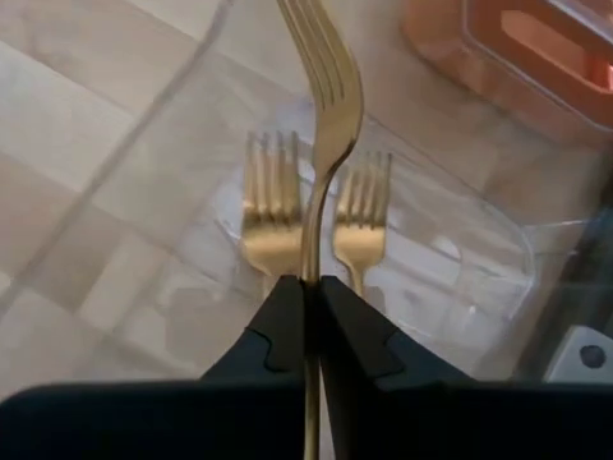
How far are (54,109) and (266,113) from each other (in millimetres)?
101

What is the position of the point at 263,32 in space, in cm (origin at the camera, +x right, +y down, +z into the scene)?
(-2.1, -9.5, 19.8)

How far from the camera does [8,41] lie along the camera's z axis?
188 millimetres

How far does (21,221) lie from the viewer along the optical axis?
0.181 m

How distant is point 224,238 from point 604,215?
0.174 meters

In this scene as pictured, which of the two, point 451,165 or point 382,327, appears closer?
point 382,327

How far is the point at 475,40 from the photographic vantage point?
0.538 feet

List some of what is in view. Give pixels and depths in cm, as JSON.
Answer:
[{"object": "gold fork", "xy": [317, 77], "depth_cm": 13.1}]

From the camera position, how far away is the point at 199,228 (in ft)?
0.613

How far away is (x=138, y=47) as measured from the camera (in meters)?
0.193

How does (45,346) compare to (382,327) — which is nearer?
(382,327)

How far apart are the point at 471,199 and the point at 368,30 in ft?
0.312

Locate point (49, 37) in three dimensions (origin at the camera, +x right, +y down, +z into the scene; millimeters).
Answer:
(-125, -94, 190)

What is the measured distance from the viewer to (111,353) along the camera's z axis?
179mm

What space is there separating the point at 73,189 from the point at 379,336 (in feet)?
0.557

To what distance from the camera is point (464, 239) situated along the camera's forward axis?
0.196 meters

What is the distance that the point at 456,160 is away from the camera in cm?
19.9
